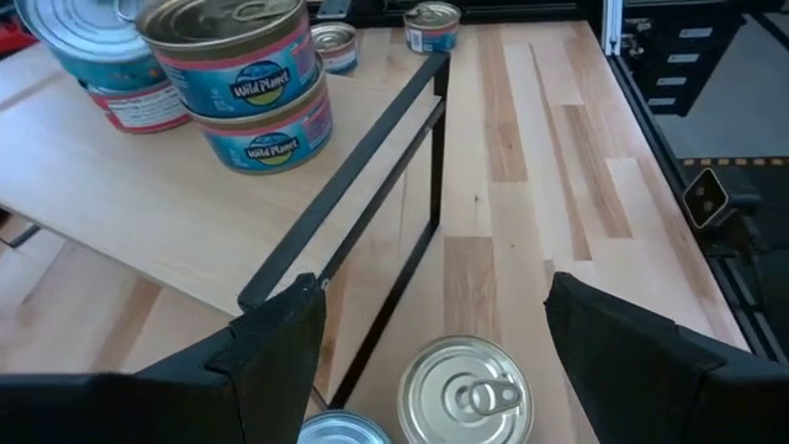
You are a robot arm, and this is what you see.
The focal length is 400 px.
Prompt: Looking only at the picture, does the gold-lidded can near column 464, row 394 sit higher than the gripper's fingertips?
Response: No.

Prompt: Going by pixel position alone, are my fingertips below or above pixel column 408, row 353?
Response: In the frame, the fingertips are above pixel column 408, row 353.

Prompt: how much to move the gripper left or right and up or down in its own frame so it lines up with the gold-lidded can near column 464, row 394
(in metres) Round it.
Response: The alignment correction needed for the gold-lidded can near column 464, row 394 in the gripper's own frame is 0.03 m to the right and 0.14 m down.

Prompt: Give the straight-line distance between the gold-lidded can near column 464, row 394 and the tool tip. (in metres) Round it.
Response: From the end effector fingertips to the gold-lidded can near column 464, row 394 it is 0.18 m.

